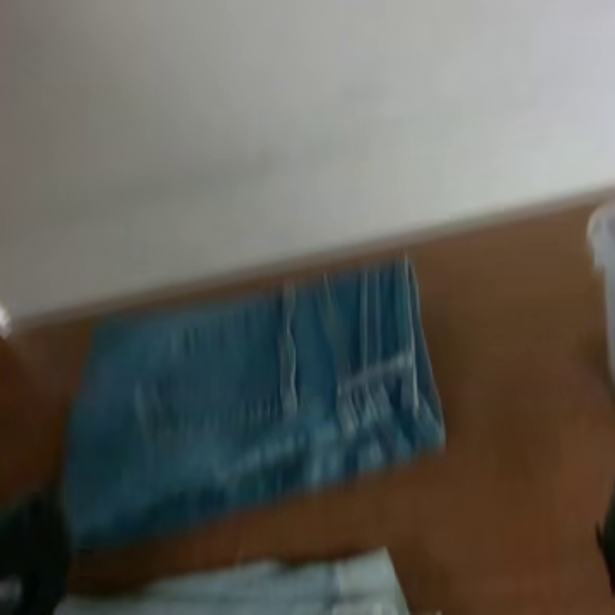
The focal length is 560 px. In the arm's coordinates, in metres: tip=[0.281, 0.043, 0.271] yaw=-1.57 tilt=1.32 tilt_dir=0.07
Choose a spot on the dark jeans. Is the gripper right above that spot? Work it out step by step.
Dark jeans: at (255, 402)
Spot straight below the gripper: below the picture
Offset right in the picture ≈ -0.132 m
Offset up in the picture ≈ 0.235 m
Picture right, in the arm's axes = (cos(yaw), sin(yaw)) = (cos(-1.57), sin(-1.57)) = (0.001, -1.000)
Picture up, in the arm's axes = (-sin(yaw), cos(yaw)) = (1.000, 0.001)
Move = offset right · picture right + offset up · picture up = -0.132 · (0.001, -1.000) + 0.235 · (1.000, 0.001) = (0.235, 0.132) m
Goal = tip + move = (0.281, 0.043) + (0.235, 0.132) = (0.516, 0.175) m
Length of the move = √(0.235² + 0.132²) = 0.270 m
Lined up (within 0.02 m)? 0.270 ≥ 0.02, so no
